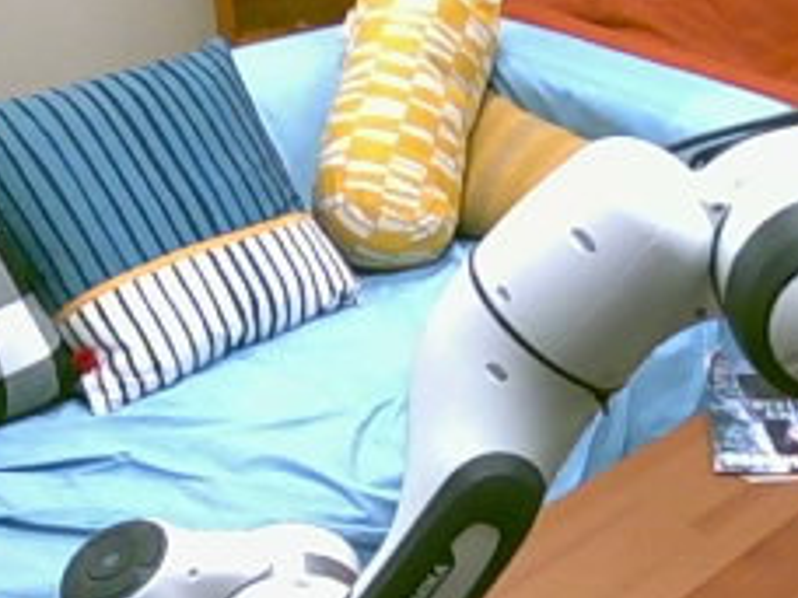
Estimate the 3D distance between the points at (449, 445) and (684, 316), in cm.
14.5
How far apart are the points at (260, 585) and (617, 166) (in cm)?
32.8
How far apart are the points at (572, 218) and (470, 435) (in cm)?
12.5
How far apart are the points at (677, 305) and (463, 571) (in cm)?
18.3
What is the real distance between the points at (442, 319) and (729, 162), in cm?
17.8
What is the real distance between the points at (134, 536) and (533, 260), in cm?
29.8
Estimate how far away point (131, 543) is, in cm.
82.1
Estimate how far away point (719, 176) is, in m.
0.733
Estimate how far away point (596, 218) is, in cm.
70.8
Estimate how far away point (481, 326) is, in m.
0.739
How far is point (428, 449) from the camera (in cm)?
74.9
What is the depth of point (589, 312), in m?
0.720
